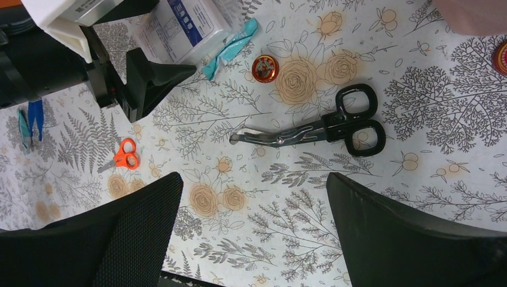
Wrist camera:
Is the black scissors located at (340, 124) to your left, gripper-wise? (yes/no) no
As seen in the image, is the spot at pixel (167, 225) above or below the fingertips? below
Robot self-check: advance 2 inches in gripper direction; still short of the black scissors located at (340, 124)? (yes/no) yes
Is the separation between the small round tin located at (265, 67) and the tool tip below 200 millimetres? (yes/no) yes
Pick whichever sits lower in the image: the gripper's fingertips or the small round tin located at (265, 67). the gripper's fingertips
